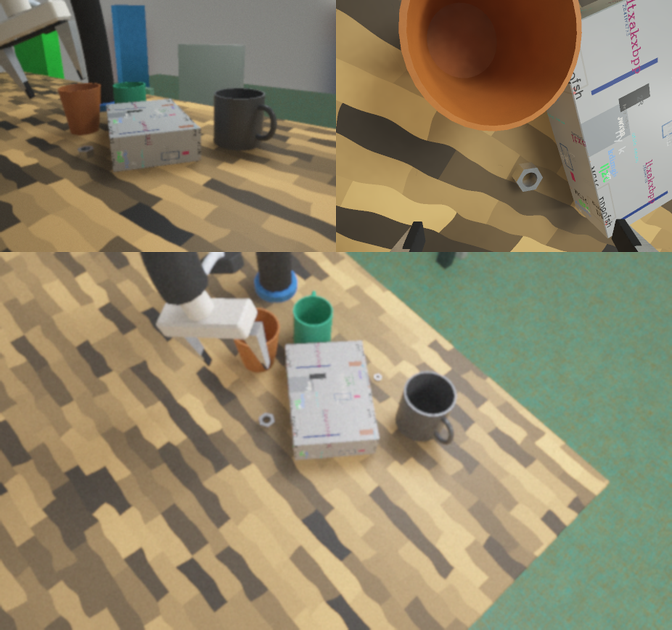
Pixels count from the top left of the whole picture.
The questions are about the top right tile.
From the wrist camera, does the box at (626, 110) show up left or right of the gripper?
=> Right
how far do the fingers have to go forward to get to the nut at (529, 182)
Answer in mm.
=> About 120 mm
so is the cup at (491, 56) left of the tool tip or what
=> Yes
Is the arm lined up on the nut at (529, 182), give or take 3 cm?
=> No
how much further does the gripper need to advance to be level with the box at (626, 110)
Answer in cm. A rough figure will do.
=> About 9 cm
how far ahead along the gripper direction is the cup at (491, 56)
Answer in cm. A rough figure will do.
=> About 12 cm
